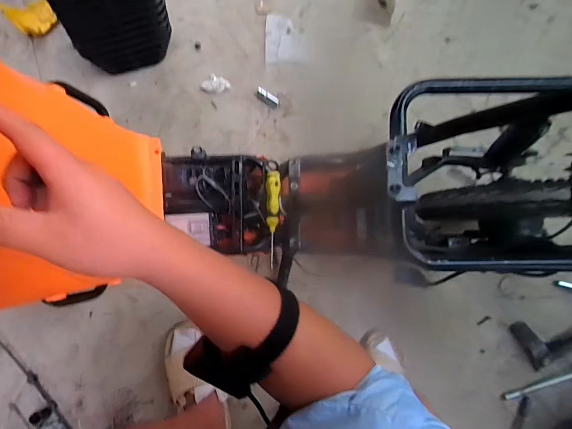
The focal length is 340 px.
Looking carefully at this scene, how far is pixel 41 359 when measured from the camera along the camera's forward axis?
807mm

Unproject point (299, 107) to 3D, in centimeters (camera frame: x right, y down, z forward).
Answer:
(4.3, -35.4, 112.8)

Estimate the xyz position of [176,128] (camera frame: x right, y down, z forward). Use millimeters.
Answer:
(-339, -266, 1039)

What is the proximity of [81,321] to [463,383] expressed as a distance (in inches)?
40.97

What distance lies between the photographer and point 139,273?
23.8cm

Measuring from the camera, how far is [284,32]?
1.18 meters

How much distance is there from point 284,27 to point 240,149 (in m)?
0.50

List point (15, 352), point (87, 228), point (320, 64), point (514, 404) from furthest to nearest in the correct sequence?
point (320, 64) → point (514, 404) → point (15, 352) → point (87, 228)

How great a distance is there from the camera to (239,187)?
2.382ft

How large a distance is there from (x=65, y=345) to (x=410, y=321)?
3.029 ft

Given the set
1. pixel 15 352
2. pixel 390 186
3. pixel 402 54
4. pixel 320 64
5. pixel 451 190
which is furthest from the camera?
pixel 320 64

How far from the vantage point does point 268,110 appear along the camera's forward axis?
1.08 meters

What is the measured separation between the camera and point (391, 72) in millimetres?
1125

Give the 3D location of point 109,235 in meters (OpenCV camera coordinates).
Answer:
(-0.118, 0.014, 0.222)

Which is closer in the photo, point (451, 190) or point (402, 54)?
point (451, 190)

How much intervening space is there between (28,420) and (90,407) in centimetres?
13.4

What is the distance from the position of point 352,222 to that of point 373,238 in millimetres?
67

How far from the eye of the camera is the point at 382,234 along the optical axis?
76.6 centimetres

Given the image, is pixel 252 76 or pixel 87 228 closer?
pixel 87 228

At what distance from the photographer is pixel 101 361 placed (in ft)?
2.69

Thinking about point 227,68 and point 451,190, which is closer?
point 451,190

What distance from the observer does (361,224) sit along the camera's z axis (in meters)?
0.81

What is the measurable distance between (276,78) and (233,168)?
1.862 ft
